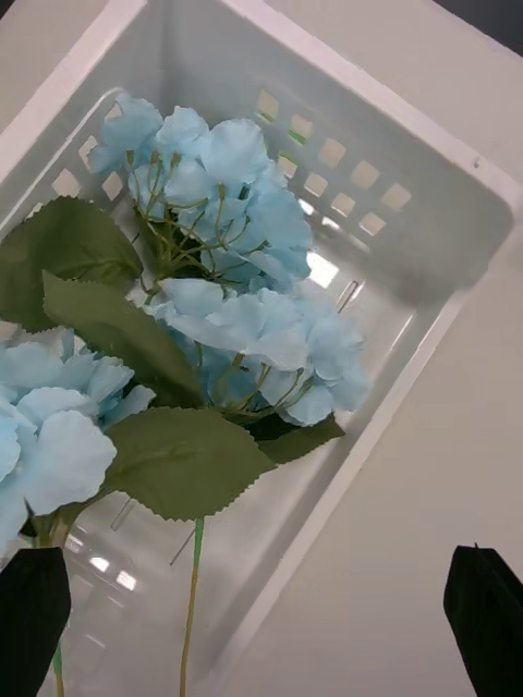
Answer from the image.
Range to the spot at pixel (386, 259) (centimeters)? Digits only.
32.8

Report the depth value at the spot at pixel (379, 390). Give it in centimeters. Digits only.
31.1

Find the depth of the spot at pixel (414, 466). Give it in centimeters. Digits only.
33.4

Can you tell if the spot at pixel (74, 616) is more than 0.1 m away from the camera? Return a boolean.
True

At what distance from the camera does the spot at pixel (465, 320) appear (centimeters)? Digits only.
34.7

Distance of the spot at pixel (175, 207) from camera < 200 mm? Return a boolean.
False

